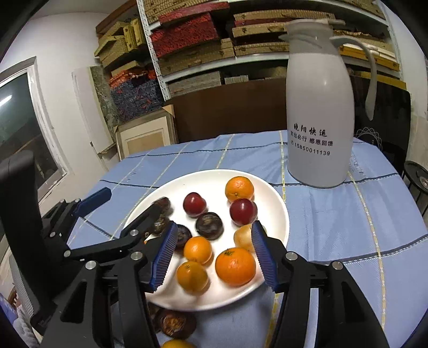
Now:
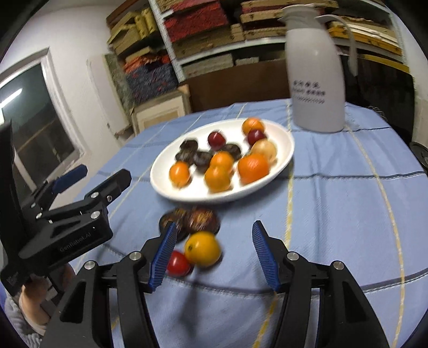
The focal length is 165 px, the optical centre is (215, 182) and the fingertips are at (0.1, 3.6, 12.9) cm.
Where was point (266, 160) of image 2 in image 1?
[252, 255]
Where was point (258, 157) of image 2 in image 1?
[243, 253]
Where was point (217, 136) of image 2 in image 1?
[194, 201]
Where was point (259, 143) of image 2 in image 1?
[244, 230]
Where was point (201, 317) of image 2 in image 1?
out of view
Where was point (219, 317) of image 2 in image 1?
out of view
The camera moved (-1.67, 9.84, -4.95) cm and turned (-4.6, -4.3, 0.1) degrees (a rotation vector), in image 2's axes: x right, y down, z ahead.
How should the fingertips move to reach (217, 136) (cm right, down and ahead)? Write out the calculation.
Match in image 1: (194, 201)
Lens distortion: small
With the camera's turn undone = (194, 201) rotated by (4.6, 4.3, -0.1) degrees = (207, 188)
Parallax in y = 188 − 136 = 52 px
Pixels from centre = 188 − 182 = 6 px
Depth = (focal length × move down − pixels from centre × move ahead) / parallax = (165 × 9.84 − 6 × (-4.95)) / 52 = (1623.6 − (-29.7)) / 52 = 1653.3 / 52 = 31.8 cm
Right of the camera ≈ 0.4 cm
Down from the camera ≈ -9.1 cm
Offset = (right, down, depth) − fingertips = (0.4, -9.1, 31.8) − (0.1, 3.6, 12.9) = (0.3, -12.7, 18.9) cm
Between the fingers? no
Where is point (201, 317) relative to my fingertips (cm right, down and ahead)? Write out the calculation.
Match in image 1: out of view, so can't triangulate
Estimated depth ≈ 11.8 cm
Right of the camera ≈ -1.3 cm
Down from the camera ≈ 12.8 cm
Offset = (right, down, depth) − fingertips = (-1.3, 12.8, 11.8) − (0.1, 3.6, 12.9) = (-1.4, 9.2, -1.1) cm
Between the fingers? no
